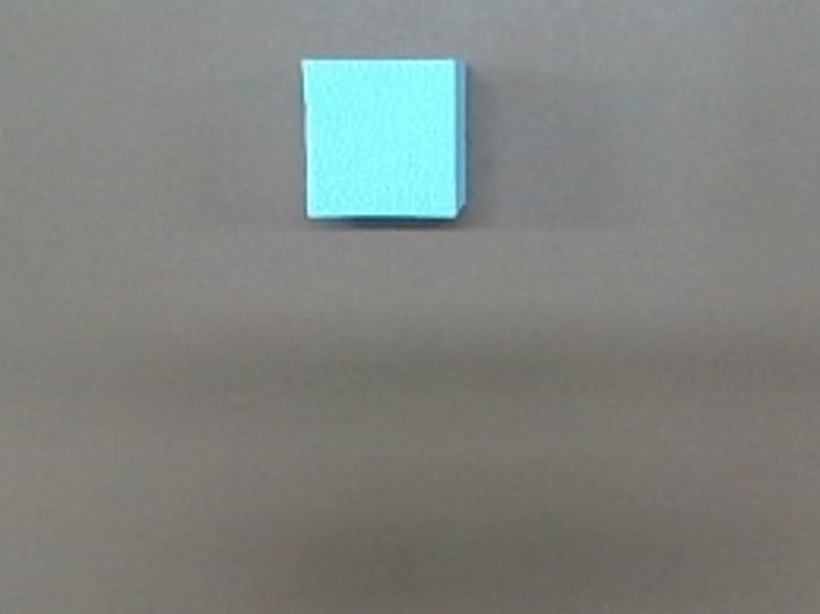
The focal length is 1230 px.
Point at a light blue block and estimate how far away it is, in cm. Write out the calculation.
Pixel: (387, 144)
Edges: (305, 139), (463, 139)
Size in the image = 463 - 305 = 158 px
Actual size ≈ 6.2 cm
Depth = focal length · actual size / size in the image = 1230 · 6.2 / 158 = 48.3 cm
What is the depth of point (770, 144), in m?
0.525
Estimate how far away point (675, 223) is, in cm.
53.6
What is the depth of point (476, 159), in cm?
53.4
